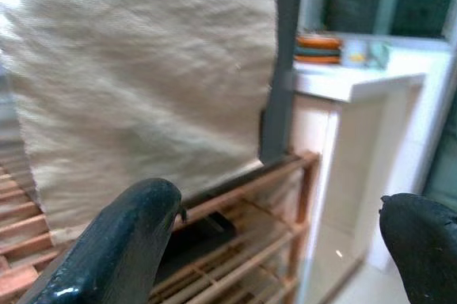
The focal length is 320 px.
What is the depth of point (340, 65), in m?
0.975
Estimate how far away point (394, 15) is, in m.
1.109
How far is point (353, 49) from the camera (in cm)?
93.9
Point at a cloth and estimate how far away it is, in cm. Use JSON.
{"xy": [143, 87], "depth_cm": 35.3}
